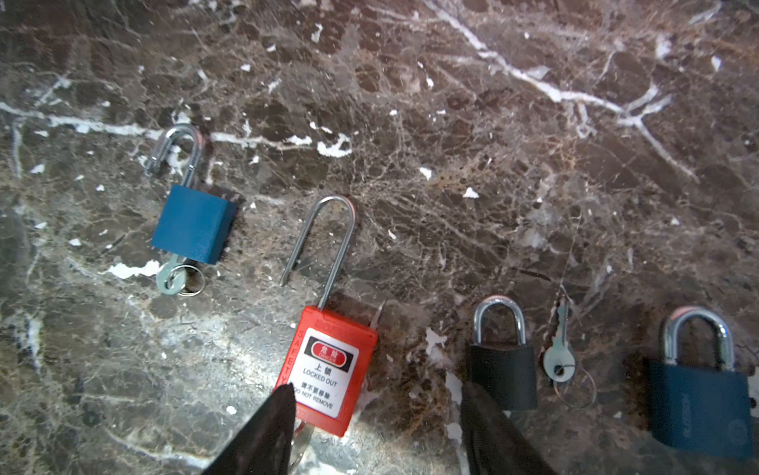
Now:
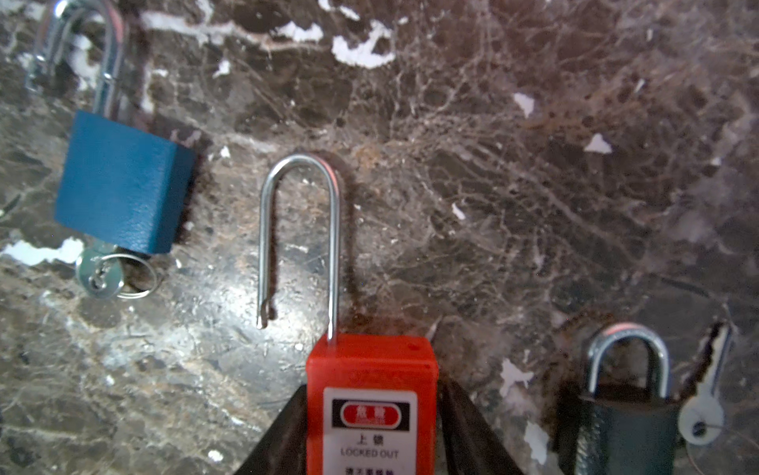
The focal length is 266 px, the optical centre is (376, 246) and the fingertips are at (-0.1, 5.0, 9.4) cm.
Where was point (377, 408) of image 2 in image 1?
[333, 351]
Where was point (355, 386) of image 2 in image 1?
[325, 333]
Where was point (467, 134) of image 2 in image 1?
[394, 190]
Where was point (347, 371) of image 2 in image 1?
[324, 323]
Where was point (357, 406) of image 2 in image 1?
[323, 345]
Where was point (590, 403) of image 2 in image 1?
[476, 347]
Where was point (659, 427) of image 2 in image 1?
[522, 360]
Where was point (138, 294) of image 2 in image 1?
[191, 294]
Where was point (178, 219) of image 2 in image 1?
[222, 245]
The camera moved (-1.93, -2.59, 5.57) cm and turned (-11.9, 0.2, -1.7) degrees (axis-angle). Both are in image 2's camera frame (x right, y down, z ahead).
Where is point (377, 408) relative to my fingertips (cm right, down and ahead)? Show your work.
Match in image 1: (333, 351)
Lens distortion: small
Corrected for the turn = (333, 351) rotated by (11.9, -0.2, 1.7) degrees = (332, 290)
Shift in y = 290 - 408 = -118 px
Pixels from centre = 290 - 246 = 44 px
Depth = (focal length · move down - pixels from centre · move ahead) / shift = (266 · (-2.59) - 44 · 5.57) / (-118) = (-688.94 - 245.08) / (-118) = -934.02 / (-118) = 7.9 cm
Right of the camera ≈ 0.0 cm
Down from the camera ≈ 4.5 cm
Offset = (right, down, depth) - fingertips = (0.0, 4.5, 7.9) - (-0.1, 5.0, 9.4) = (0.1, -0.5, -1.5) cm
Would the fingertips close on that exact spot? maybe
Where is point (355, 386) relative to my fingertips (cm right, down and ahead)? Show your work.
Match in image 1: (325, 333)
Lens distortion: small
Corrected for the turn = (325, 333) rotated by (11.9, -0.2, 1.7) degrees = (325, 274)
Shift in y = 274 - 386 = -112 px
Pixels from centre = 274 - 246 = 28 px
Depth = (focal length · move down - pixels from centre · move ahead) / shift = (266 · (-2.59) - 28 · 5.57) / (-112) = (-688.94 - 155.96) / (-112) = -844.9 / (-112) = 7.5 cm
Right of the camera ≈ -0.6 cm
Down from the camera ≈ 3.7 cm
Offset = (right, down, depth) - fingertips = (-0.6, 3.7, 7.5) - (-0.1, 5.0, 9.4) = (-0.5, -1.3, -1.9) cm
Would the fingertips close on that exact spot? no
